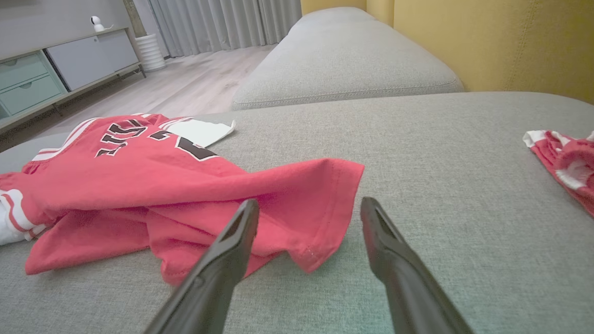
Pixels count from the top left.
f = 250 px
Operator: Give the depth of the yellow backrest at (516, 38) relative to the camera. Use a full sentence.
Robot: The yellow backrest at (516, 38) appears at a camera distance of 44.3 cm.
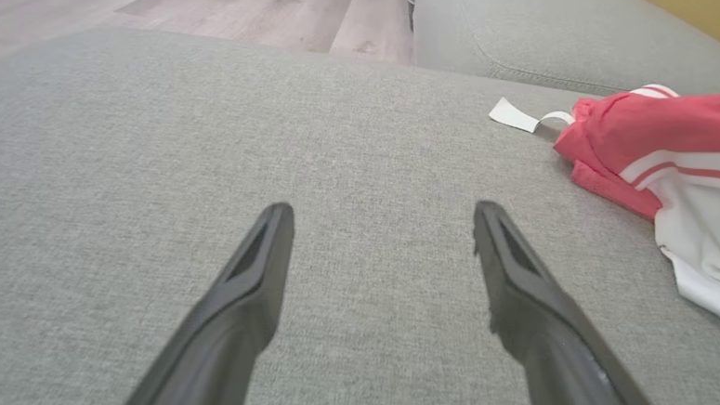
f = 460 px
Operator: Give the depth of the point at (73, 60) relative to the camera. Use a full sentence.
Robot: The point at (73, 60) appears at a camera distance of 34.0 cm.
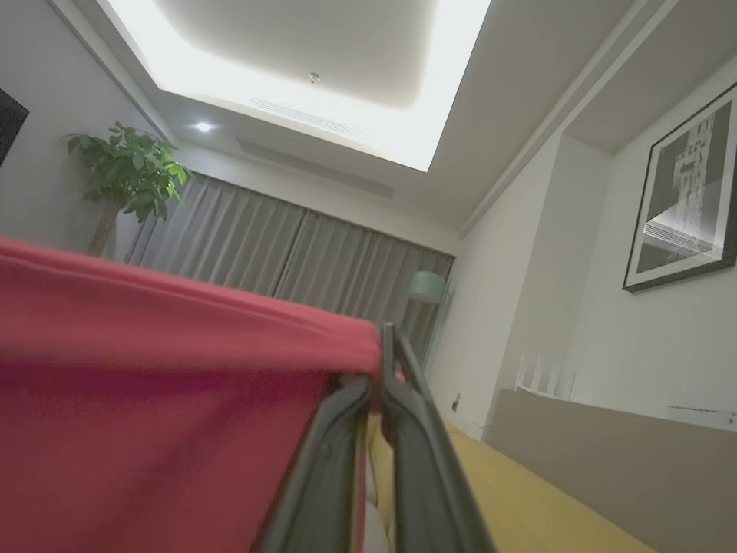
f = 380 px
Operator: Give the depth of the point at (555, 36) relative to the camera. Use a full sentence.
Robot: The point at (555, 36) appears at a camera distance of 165.9 cm.
